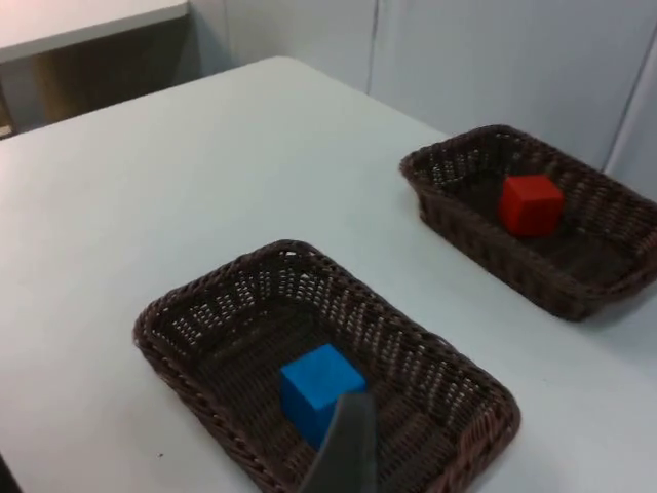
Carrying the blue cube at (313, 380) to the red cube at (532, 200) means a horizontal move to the right in the frame.
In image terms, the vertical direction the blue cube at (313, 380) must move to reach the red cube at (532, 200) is up.
